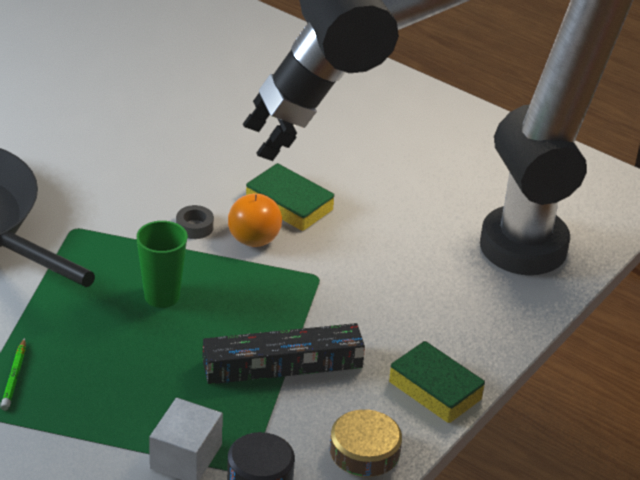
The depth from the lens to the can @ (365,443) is 195 centimeters.
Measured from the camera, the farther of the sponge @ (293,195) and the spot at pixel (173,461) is the sponge @ (293,195).
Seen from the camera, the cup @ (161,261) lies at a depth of 210 centimeters.
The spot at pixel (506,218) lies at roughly 226 centimeters from the camera.
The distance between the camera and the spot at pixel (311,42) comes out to 196 centimeters.
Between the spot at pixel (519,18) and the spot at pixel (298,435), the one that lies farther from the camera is the spot at pixel (519,18).
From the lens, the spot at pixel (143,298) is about 218 centimeters away.
